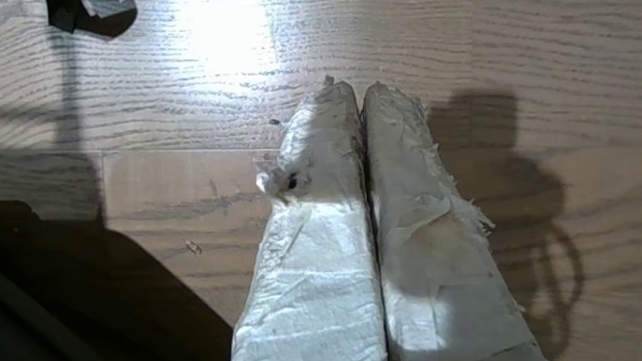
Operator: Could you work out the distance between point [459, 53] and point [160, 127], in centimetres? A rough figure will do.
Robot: 27 cm
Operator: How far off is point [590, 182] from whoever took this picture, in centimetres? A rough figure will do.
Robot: 55 cm
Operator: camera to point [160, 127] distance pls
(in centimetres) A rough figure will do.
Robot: 55 cm
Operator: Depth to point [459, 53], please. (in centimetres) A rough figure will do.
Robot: 53 cm
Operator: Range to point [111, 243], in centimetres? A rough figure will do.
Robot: 57 cm
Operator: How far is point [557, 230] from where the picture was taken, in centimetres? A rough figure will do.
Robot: 56 cm
